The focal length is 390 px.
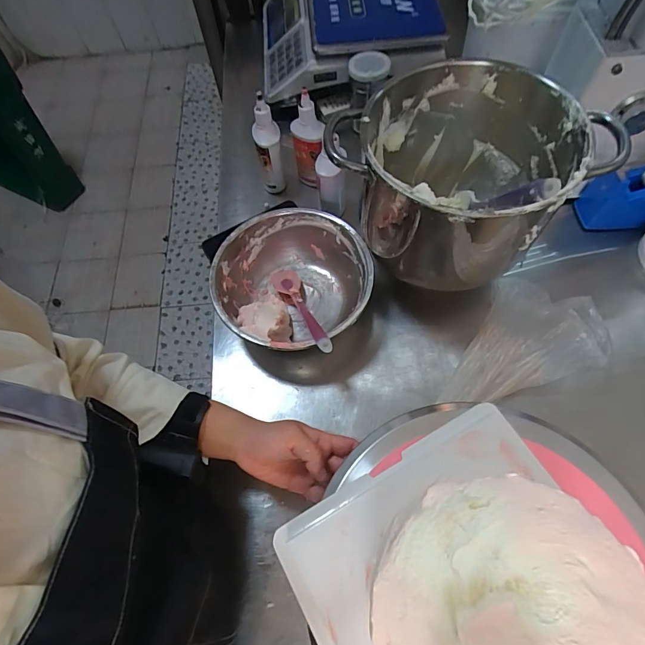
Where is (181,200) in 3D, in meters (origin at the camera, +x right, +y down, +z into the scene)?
(-0.603, -0.514, 1.662)

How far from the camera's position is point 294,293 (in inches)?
21.16

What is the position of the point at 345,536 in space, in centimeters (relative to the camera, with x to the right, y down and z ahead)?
(1.8, 17.6, 31.1)

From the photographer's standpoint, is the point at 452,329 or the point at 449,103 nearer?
the point at 449,103

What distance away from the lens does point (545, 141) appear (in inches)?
18.41

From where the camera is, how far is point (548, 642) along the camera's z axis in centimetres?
20.9

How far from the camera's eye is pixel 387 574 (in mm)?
235

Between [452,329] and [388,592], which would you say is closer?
[388,592]

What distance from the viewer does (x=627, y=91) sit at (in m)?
0.526

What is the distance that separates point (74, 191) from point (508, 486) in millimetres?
1829

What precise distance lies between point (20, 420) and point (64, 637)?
10.9 cm

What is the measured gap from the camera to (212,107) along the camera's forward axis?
6.078ft

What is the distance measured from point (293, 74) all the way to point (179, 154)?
1.268 m

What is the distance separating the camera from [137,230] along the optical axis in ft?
5.313

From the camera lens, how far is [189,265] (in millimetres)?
1555

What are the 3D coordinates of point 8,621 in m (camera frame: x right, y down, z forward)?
(-0.143, 0.137, 0.169)

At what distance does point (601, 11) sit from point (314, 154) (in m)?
0.416

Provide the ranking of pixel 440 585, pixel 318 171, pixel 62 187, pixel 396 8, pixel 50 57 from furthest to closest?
pixel 50 57 > pixel 62 187 > pixel 396 8 > pixel 318 171 > pixel 440 585

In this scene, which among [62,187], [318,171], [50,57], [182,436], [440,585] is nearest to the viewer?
[440,585]

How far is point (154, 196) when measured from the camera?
66.38 inches

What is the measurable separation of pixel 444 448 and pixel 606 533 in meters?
0.125

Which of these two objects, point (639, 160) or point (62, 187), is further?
point (62, 187)

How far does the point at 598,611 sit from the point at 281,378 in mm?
403
